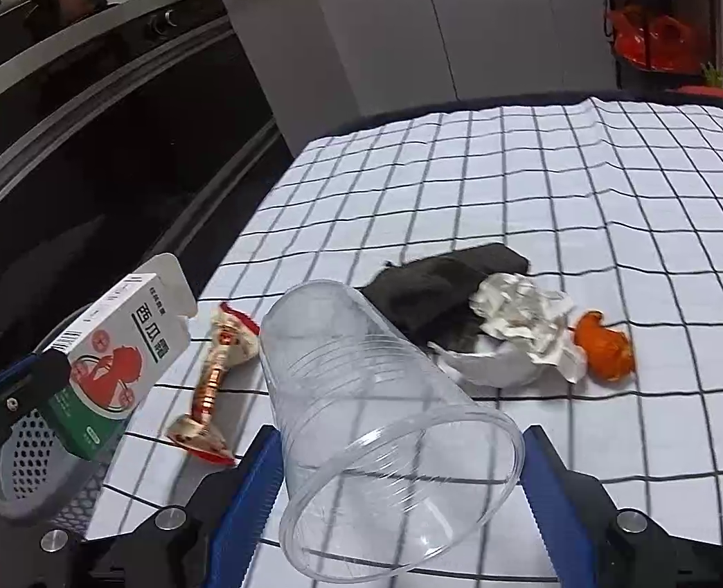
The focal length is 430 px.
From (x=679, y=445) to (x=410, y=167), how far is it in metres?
0.361

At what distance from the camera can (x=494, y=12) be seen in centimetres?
104.6

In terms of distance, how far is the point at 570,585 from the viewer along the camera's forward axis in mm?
62

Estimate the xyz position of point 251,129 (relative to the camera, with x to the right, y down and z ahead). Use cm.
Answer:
(-25.6, -37.9, 91.0)

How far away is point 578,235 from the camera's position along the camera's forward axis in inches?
10.99

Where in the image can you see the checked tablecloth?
(710,279)

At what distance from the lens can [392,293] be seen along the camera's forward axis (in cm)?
23.0

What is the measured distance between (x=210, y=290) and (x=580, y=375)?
0.327 metres

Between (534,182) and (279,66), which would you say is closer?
(534,182)

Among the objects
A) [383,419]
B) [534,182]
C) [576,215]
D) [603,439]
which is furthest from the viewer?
[534,182]

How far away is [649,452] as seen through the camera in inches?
6.28

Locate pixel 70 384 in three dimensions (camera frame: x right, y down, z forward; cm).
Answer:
(-13.8, 3.8, 16.4)

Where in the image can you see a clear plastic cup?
(378, 418)

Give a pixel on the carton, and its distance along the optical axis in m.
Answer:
(122,370), 0.193 m

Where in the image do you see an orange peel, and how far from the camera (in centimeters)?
(607, 345), 18.8 centimeters

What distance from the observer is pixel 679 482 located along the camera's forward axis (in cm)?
14.3

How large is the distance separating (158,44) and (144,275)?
669mm

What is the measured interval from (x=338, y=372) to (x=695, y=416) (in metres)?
0.184

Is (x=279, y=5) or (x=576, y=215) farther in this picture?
(x=279, y=5)

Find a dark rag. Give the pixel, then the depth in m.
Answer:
(440, 286), 0.228 m

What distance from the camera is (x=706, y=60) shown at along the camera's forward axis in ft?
2.089

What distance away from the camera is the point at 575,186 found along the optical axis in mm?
323

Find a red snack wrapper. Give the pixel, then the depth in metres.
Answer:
(215,387), 0.248 metres
